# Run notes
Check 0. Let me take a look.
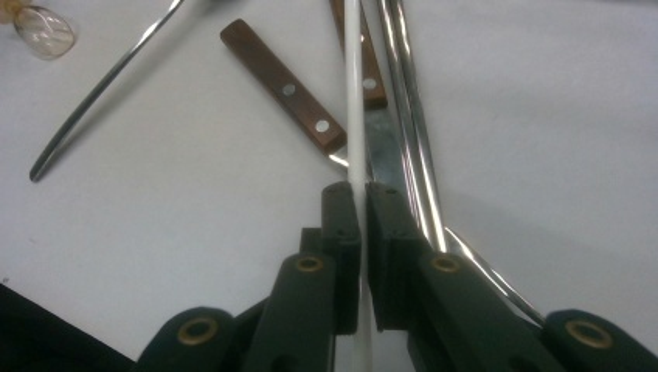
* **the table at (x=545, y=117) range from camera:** 5.4 inches
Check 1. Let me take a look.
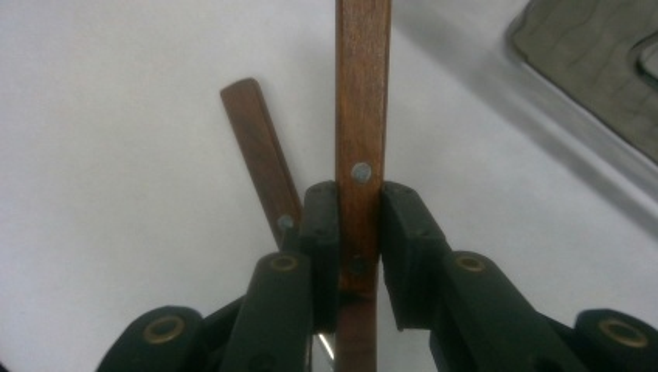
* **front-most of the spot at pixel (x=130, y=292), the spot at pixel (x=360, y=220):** the spot at pixel (x=360, y=220)
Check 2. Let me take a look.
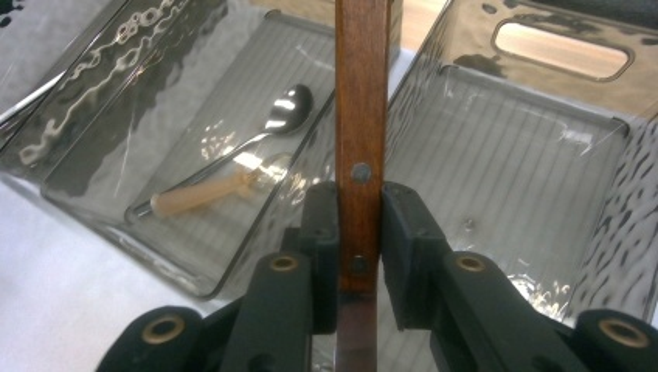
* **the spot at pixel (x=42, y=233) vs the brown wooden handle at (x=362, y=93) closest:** the brown wooden handle at (x=362, y=93)
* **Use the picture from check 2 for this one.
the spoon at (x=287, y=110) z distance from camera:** 11.0 inches
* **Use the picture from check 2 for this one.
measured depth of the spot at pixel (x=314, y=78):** 12.4 inches
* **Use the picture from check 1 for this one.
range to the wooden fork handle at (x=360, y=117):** 3.2 inches
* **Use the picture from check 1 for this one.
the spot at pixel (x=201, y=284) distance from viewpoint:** 5.5 inches
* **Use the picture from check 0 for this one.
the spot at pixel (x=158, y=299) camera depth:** 5.5 inches
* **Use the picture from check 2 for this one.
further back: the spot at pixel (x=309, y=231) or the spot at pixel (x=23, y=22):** the spot at pixel (x=23, y=22)
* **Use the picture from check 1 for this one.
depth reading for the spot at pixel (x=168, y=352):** 2.0 inches
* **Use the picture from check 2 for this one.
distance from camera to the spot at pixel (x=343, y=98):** 3.2 inches
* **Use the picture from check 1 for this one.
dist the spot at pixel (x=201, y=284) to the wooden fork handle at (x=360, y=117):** 4.0 inches
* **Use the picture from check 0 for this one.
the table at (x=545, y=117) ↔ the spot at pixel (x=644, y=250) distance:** 2.3 inches
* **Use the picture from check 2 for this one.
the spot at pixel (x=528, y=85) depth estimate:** 10.7 inches
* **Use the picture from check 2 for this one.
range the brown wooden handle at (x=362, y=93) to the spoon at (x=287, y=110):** 8.2 inches
